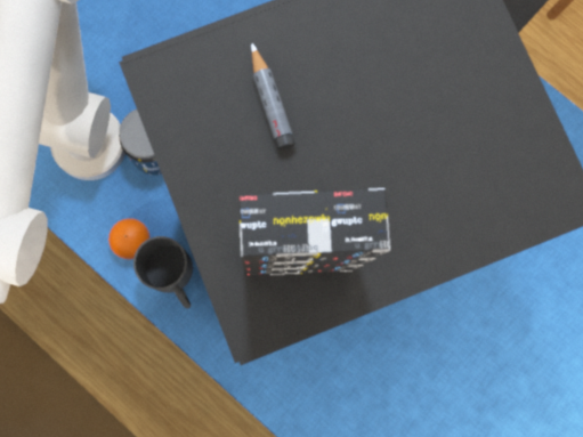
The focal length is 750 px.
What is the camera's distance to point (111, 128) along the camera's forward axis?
1.195 metres

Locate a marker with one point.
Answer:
(272, 103)

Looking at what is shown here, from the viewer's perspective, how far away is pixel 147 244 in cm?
111.5

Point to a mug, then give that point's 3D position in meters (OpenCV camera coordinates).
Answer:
(164, 266), at (-0.205, 0.077, 1.199)

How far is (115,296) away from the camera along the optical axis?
1.843 meters

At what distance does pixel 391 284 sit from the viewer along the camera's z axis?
1.945 ft

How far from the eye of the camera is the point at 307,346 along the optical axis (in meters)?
1.197

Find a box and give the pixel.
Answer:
[312, 231]

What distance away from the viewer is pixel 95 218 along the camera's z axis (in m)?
1.209

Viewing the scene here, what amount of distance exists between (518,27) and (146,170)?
61.5cm

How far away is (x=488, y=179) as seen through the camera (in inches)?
23.96

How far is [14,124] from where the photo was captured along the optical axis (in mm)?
816

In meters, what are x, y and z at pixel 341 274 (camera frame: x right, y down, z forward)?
(0.039, 0.044, 0.592)

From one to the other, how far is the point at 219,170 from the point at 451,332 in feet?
2.373

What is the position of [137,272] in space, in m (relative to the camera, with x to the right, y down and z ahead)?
(-0.228, 0.079, 1.093)
